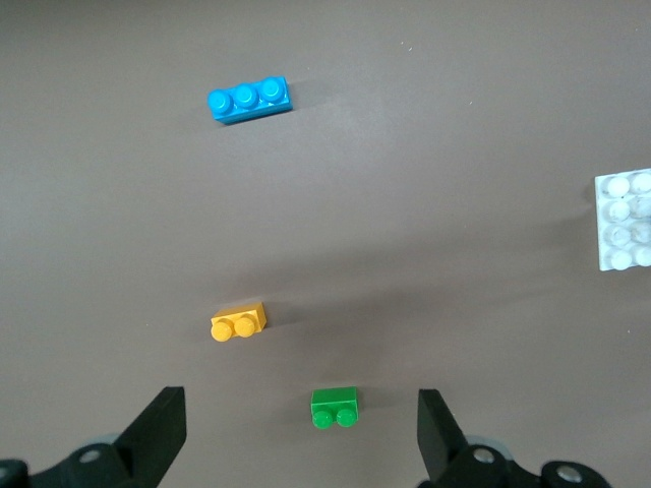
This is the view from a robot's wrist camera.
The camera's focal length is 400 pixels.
Does the width of the green brick seen at 336,404 exceed 40 mm?
[1] Yes
[2] No
1
Give an estimate of the distance between the yellow block seen at 245,320 and the green brick seen at 336,404.
[1] 20 mm
[2] 170 mm
[3] 83 mm
[4] 41 mm
2
